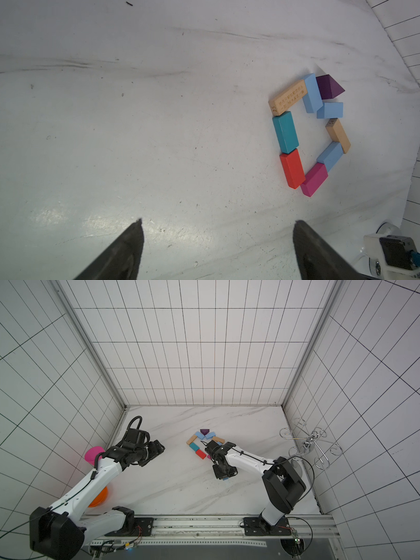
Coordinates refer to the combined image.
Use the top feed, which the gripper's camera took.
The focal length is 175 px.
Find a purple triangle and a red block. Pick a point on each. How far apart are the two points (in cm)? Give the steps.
Purple triangle: at (329, 86), depth ~ 30.8 cm
Red block: at (291, 168), depth ~ 29.7 cm
Gap in the image plane ~ 15.1 cm
Depth gap = 30.8 - 29.7 = 1.1 cm
Straight-line distance = sqrt(gap in the image plane**2 + depth gap**2) = sqrt(15.1**2 + 1.1**2) = 15.1 cm
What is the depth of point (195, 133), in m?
0.231
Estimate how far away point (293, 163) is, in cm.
29.8
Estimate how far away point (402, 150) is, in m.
0.549
